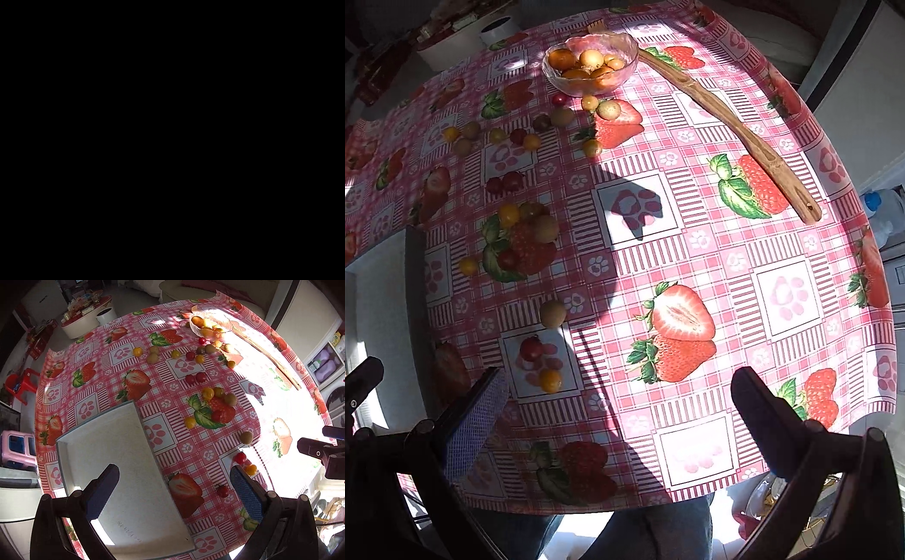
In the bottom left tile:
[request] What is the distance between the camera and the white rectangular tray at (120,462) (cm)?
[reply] 22.5 cm.
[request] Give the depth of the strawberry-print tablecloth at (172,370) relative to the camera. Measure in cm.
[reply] The depth is 27.8 cm.
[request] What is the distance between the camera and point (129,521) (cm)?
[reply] Point (129,521) sits about 19.4 cm away.
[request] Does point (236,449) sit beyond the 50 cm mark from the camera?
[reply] no
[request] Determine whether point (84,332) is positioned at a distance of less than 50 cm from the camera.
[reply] no
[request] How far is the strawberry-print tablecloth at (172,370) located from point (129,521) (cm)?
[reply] Somewhere around 32.5 cm.
